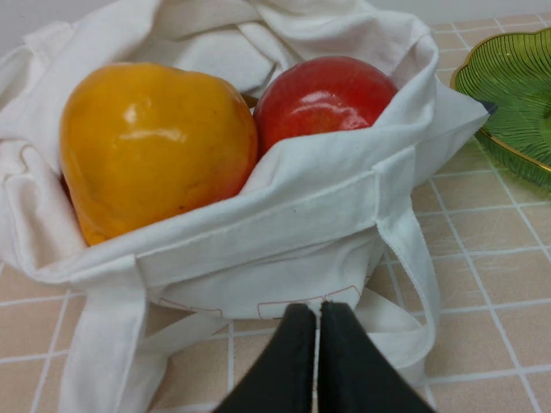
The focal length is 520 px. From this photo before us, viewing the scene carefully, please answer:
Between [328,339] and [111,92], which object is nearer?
[328,339]

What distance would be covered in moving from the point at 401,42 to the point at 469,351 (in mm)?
163

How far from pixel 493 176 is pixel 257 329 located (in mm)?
219

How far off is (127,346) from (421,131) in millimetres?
155

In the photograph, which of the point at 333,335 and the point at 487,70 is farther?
the point at 487,70

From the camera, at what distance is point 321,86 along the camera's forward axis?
23.5cm

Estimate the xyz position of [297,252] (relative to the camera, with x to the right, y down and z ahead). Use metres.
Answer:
(0.010, 0.021, 0.231)

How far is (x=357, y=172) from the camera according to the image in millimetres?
215

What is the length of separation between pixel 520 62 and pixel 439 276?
25.0cm

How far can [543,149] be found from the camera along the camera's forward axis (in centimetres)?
38.6

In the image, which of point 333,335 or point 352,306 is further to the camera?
point 352,306

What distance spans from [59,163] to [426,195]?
0.246 metres

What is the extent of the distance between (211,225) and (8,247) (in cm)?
8.6

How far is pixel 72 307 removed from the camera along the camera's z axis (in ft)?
1.015

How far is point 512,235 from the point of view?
13.19 inches

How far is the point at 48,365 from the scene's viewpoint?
0.280 m

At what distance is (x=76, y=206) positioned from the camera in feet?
0.724

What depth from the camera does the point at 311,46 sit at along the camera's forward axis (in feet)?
0.909

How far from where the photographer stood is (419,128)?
22.4cm

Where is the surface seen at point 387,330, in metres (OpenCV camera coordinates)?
(0.055, 0.061, 0.252)

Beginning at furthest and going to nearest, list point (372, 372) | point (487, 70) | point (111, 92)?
point (487, 70) → point (111, 92) → point (372, 372)

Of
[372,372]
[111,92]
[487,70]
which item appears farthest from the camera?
[487,70]

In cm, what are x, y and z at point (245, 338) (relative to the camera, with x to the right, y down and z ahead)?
(-1.6, 7.3, 28.6)
